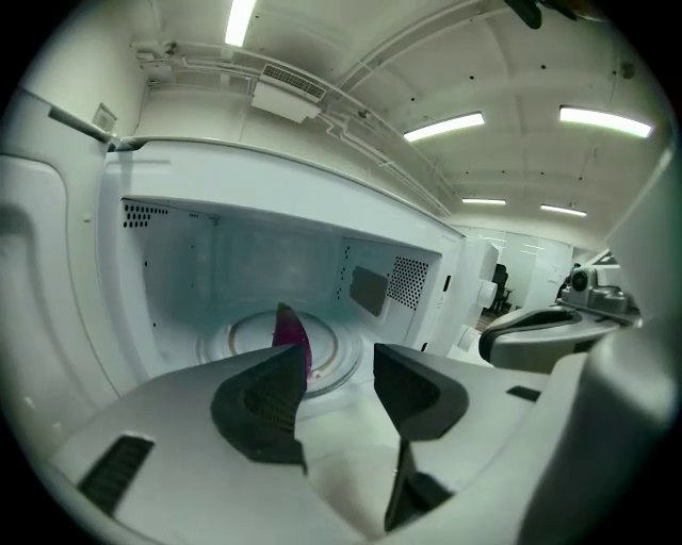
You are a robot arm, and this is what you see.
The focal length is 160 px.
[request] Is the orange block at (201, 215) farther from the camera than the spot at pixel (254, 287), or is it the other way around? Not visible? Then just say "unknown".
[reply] unknown
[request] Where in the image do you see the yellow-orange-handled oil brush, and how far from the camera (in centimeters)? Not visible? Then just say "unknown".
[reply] unknown
